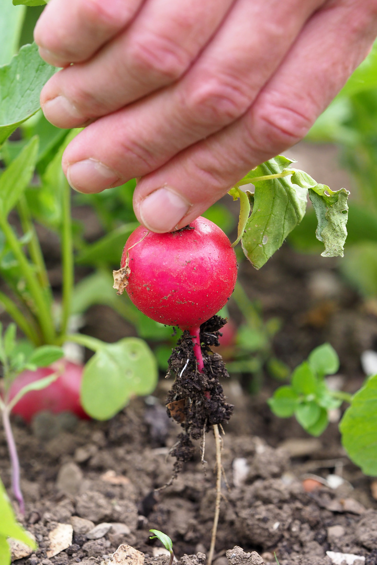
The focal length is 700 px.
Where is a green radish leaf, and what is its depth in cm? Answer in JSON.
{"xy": [272, 211], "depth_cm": 18.9}
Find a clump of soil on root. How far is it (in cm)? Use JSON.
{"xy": [197, 389], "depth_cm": 19.3}
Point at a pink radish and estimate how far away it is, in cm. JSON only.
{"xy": [179, 275], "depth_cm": 18.1}
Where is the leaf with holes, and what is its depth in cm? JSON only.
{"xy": [118, 376], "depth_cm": 26.5}
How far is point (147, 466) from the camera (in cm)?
24.4
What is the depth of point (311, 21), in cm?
16.1
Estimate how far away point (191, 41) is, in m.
0.15
